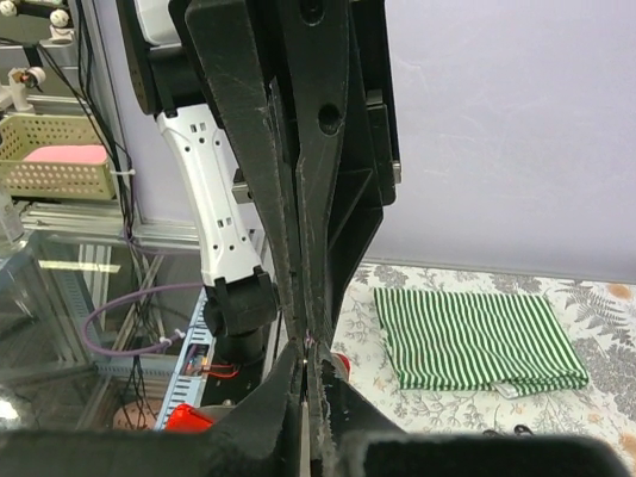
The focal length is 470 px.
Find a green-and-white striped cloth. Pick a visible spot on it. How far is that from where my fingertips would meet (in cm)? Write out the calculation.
Where the fingertips would meet: pixel (308, 349), depth: about 14.9 cm
Green-and-white striped cloth: pixel (450, 340), depth: about 68.0 cm
Ahead = object depth - fingertip depth = 68.0 - 14.9 = 53.1 cm
Right of the fingertips: about 20.6 cm
Down from the fingertips: about 5.3 cm
Distance = sqrt(ahead^2 + right^2 + down^2) = sqrt(53.1^2 + 20.6^2 + 5.3^2) = 57.2 cm
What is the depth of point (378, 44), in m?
0.175
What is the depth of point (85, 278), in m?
0.760
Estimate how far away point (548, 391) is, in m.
0.632
